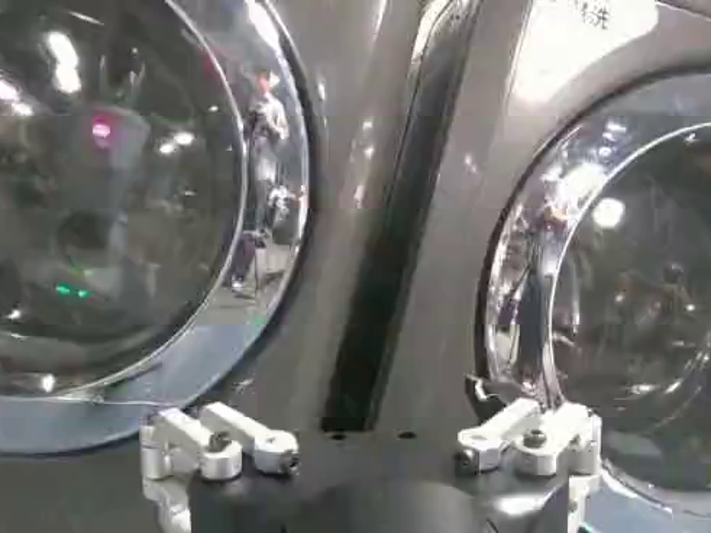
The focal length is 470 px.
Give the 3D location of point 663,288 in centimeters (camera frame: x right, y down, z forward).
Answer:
(41.1, 3.0, 63.8)

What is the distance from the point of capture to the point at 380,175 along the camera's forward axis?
0.564 meters

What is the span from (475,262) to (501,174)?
10.6 centimetres

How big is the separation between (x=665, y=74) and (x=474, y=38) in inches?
9.12

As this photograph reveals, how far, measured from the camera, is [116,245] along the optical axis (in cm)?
52.1

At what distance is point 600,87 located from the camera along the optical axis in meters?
0.550

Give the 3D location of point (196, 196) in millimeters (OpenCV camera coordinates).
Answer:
(-174, -76, 510)

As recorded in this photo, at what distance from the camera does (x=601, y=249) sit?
616 millimetres

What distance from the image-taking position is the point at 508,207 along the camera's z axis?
1.855 feet

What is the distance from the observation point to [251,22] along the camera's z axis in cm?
45.1

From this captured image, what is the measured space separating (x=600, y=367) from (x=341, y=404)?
0.350 metres

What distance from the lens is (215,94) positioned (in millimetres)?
463

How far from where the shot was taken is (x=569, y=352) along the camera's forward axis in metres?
0.625

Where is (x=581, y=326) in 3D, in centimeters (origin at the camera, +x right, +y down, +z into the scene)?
(29.6, 7.9, 62.6)

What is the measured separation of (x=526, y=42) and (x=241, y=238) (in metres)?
0.383

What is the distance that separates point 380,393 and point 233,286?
223 mm

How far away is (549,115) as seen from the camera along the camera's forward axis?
1.804 ft

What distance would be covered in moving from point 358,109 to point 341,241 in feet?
0.492
